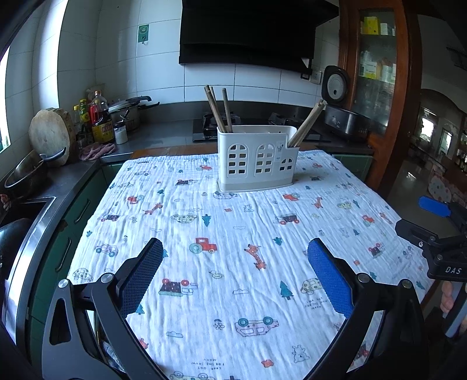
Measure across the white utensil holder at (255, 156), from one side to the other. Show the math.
True size ≈ 15.8 cm
Opposite edges: (258, 125), (258, 190)
Size in the image = 190 - 125 = 65 px
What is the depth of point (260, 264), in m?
0.267
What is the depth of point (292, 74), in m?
1.075
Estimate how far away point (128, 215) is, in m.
0.335
